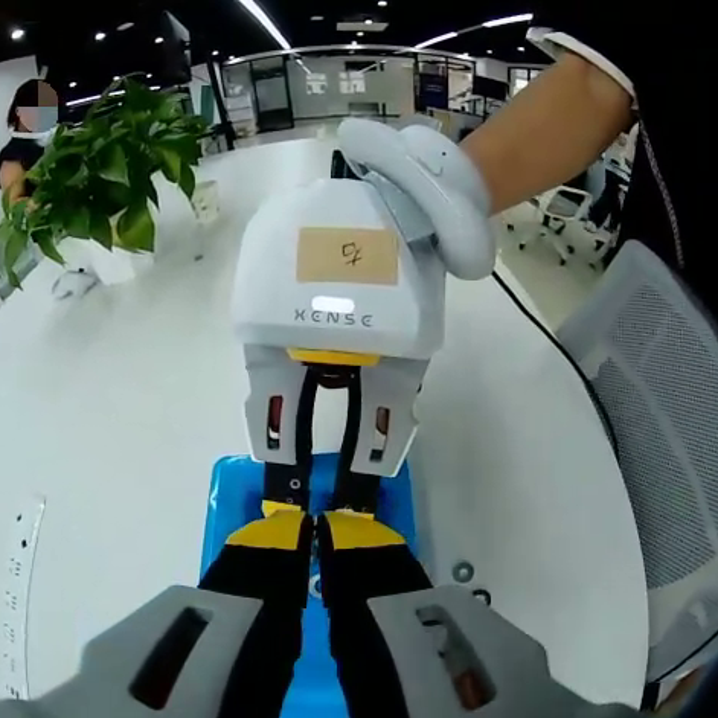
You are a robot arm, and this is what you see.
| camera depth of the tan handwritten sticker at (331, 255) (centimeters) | 7.7 |
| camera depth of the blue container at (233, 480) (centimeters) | 20.2 |
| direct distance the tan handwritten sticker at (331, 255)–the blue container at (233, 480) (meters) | 0.172 |
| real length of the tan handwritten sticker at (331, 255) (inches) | 1.0 |
